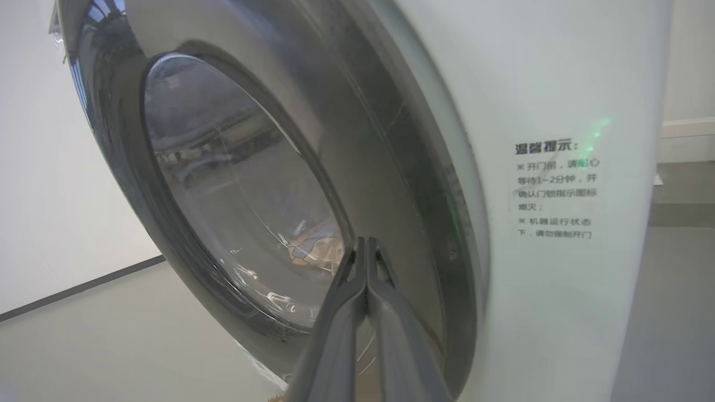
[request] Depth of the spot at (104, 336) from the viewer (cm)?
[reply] 84 cm.
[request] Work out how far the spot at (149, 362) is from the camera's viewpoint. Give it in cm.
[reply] 72 cm.
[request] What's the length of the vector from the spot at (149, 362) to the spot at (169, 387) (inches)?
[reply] 6 in.
